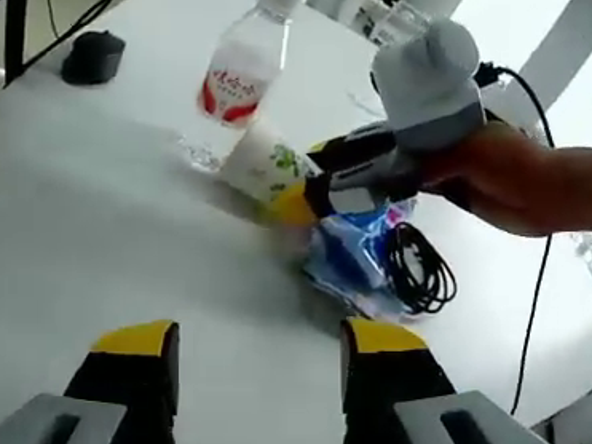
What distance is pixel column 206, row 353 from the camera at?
0.206 meters
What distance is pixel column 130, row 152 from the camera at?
0.262 meters
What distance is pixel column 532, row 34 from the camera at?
2.545 meters
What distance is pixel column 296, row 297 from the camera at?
0.270 meters
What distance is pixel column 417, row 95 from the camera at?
0.194 meters
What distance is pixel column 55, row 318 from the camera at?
0.161 meters
